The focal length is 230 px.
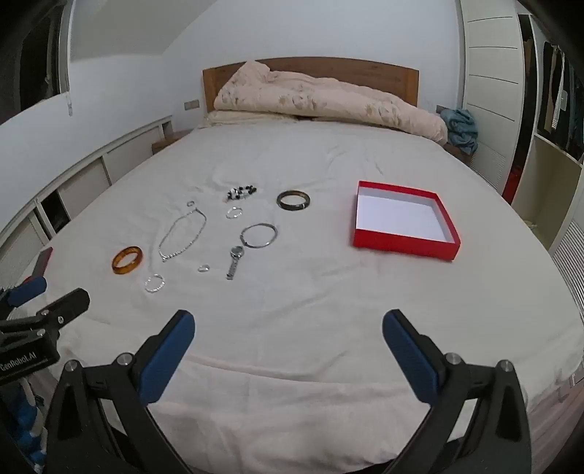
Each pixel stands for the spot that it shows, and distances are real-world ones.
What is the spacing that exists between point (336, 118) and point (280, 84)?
0.520 meters

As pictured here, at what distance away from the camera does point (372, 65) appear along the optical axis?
49.24 inches

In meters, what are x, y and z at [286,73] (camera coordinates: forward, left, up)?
(1.357, 0.022, 1.334)

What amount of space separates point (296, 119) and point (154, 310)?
1441mm

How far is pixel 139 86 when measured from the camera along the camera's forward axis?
1.186m

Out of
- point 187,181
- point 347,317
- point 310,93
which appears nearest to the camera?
point 347,317

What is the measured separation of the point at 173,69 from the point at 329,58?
1419mm

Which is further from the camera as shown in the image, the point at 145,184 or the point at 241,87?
the point at 241,87

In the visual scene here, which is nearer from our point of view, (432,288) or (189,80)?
(432,288)

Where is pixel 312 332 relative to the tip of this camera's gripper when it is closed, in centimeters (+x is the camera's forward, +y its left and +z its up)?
(13.2, -2.8, -7.1)

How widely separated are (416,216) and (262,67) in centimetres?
169.3

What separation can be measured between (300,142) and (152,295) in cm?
84.3

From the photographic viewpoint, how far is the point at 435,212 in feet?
1.447

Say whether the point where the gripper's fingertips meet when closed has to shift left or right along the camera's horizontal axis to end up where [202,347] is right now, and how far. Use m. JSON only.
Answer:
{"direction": "left", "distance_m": 0.109}

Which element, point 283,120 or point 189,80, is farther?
point 189,80

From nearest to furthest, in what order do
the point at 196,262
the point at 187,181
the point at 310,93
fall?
1. the point at 196,262
2. the point at 187,181
3. the point at 310,93

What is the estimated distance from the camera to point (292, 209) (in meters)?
0.472

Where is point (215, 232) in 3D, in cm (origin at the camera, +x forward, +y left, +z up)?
(42.5, 14.5, 2.6)

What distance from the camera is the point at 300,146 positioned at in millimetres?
855

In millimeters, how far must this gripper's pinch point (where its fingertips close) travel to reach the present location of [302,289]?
188

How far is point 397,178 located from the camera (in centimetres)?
60.2

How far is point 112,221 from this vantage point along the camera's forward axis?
0.492 meters

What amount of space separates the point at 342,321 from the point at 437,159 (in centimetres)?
95.1

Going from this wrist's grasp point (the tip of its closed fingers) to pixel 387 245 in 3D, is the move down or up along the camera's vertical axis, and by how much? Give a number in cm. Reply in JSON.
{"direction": "up", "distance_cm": 3.6}

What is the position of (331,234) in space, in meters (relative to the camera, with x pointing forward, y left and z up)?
(0.405, -0.078, 0.021)

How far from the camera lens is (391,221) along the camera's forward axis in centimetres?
42.7

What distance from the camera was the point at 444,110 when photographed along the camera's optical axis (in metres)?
1.300
